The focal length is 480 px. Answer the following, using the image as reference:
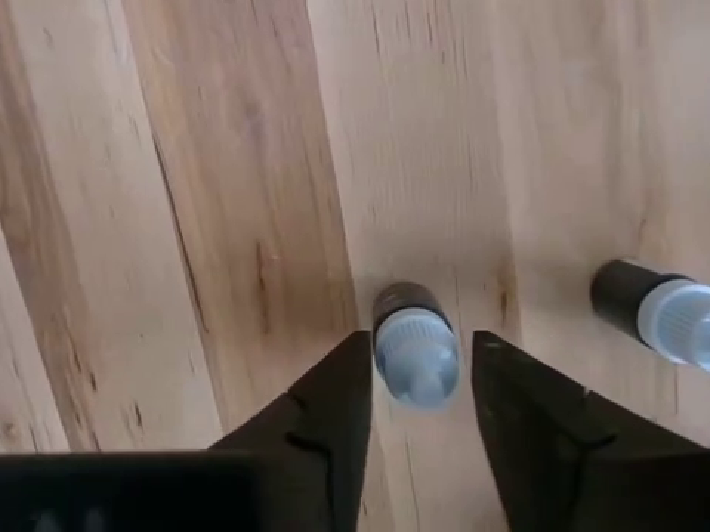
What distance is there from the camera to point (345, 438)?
69mm

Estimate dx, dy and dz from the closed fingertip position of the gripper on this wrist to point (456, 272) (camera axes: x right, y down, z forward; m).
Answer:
(0.012, -0.017, 0.021)

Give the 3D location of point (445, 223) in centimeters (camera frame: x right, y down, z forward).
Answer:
(2.5, -1.1, 12.8)

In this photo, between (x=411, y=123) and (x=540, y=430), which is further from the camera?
(x=411, y=123)

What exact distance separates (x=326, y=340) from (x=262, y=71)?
72 mm

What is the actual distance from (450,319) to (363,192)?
0.140 feet

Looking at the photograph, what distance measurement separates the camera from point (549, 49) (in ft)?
0.39

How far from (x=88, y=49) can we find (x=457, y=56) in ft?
0.30

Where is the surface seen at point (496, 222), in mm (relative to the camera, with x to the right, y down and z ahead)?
(38, -12, 127)

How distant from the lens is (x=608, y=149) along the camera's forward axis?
0.12 meters

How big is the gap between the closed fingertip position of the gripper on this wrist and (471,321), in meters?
0.03

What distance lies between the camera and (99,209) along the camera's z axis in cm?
12.8

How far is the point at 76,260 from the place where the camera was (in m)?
0.13

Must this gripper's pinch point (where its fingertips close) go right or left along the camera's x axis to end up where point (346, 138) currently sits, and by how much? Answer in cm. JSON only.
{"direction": "left", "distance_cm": 1.8}

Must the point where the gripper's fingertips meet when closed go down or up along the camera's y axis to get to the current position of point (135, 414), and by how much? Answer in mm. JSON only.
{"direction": "down", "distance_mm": 23}

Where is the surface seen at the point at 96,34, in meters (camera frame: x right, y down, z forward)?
(-0.063, -0.057, 0.120)

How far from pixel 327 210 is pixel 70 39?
0.07 metres

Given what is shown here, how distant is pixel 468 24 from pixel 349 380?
9.4 centimetres

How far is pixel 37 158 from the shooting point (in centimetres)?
12.6

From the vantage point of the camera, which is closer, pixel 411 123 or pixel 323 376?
pixel 323 376

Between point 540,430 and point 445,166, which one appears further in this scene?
point 445,166

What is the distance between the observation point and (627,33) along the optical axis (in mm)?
118

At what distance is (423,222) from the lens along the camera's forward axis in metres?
0.13

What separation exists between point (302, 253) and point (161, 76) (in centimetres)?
5.6

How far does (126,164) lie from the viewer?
0.13 m
